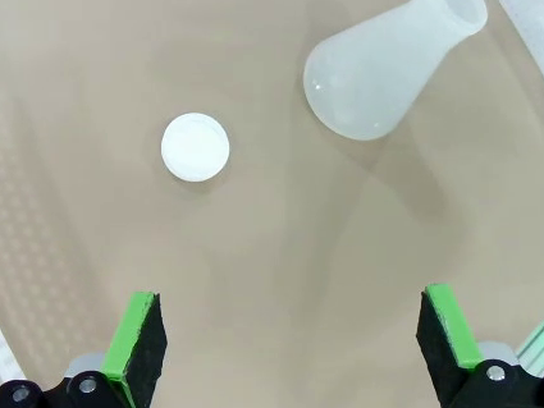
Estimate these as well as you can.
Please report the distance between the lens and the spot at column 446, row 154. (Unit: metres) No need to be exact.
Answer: About 0.45 metres.
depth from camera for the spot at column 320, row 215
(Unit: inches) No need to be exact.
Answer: About 15 inches.
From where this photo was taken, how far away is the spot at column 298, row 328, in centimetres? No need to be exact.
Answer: About 36 centimetres.
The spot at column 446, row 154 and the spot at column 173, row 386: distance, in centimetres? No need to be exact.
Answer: About 34 centimetres.
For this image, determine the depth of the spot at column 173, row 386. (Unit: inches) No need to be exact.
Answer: About 13 inches.
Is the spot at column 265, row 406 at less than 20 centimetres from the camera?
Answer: Nope.
